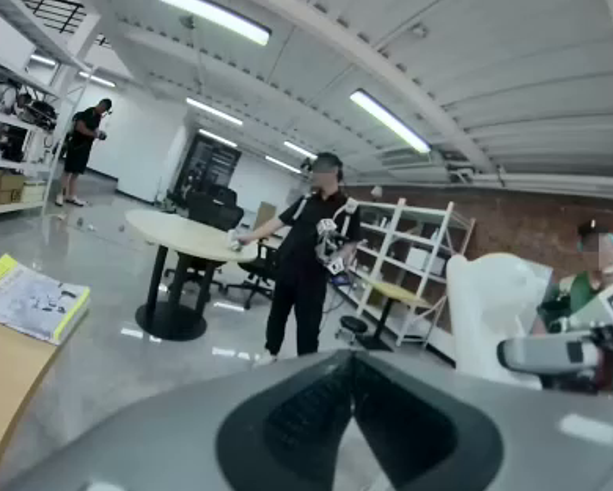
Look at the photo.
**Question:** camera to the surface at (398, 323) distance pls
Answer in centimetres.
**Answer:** 322

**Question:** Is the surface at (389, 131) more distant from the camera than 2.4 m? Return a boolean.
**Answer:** True

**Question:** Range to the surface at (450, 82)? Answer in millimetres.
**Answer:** 1730

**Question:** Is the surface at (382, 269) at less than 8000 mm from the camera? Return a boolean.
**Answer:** True

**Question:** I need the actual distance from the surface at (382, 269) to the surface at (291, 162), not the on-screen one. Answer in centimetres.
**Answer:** 355

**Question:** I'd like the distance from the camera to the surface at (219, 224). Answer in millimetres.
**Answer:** 2203

